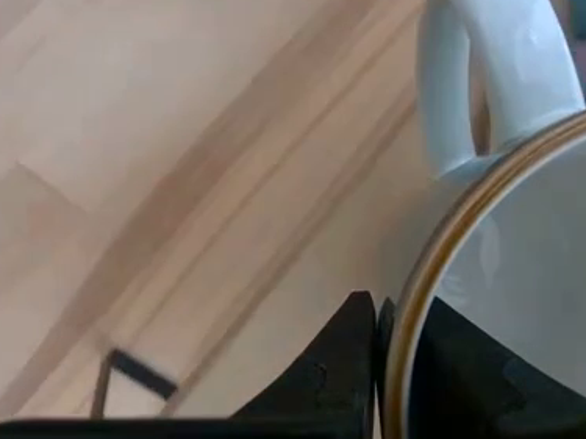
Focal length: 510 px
Would the spot at (x=228, y=121) be more than 0.7m from the camera in this shot? -> no
How far into the scene is the spot at (x=172, y=353), counting from the camera? Tell me briefly. -> Looks like 0.35m.
Please tell me the depth of the spot at (x=86, y=188) as seen from the camera. Tell me briefly. -> It's 0.32m away.
How far is the spot at (x=121, y=380) from me, looking through this camera? Tell me briefly. -> Close to 0.34m.
What's farther from the viewpoint: the spot at (x=422, y=285) or the spot at (x=144, y=197)? Tell me briefly. -> The spot at (x=144, y=197), by depth.
what is distance of the spot at (x=216, y=113) to the camera
Tell me briefly. -> That's 0.34m.
Give an estimate of the distance between the spot at (x=121, y=380) and the spot at (x=422, y=285). Tell me briefly. -> 0.31m
